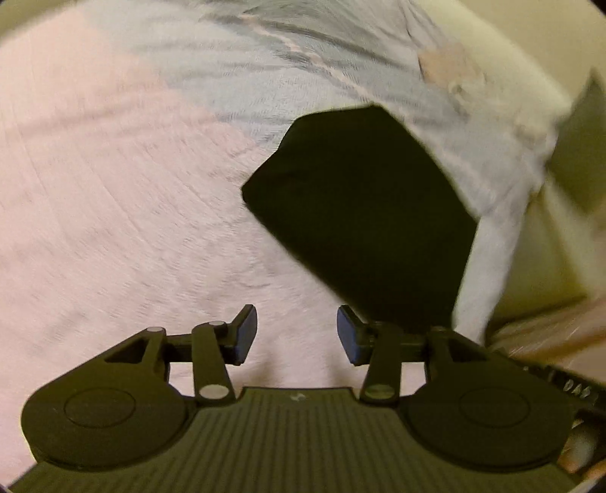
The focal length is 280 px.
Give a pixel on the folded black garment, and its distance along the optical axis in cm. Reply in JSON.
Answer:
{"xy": [363, 212], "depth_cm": 27.1}

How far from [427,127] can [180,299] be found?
479 mm

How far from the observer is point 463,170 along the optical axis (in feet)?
1.35

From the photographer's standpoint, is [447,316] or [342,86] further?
[342,86]

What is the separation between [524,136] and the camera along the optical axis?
55.5 centimetres

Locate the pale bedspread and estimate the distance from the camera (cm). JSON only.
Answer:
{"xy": [235, 87], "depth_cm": 36.7}

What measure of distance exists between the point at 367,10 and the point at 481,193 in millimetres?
573

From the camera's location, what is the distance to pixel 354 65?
484mm

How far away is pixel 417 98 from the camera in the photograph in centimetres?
49.0

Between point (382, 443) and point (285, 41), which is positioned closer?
point (382, 443)

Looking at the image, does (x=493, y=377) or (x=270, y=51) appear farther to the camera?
(x=270, y=51)

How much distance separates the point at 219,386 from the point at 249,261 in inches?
7.69

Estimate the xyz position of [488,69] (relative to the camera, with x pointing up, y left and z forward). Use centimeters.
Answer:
(54.3, -57.9, 59.1)

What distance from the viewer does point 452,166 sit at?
1.342ft

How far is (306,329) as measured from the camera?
9.19 inches

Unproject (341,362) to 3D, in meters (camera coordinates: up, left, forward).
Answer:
(-0.099, -0.037, 0.225)

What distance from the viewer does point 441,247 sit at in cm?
28.8

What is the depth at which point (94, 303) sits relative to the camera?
200 mm

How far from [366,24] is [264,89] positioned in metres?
0.44
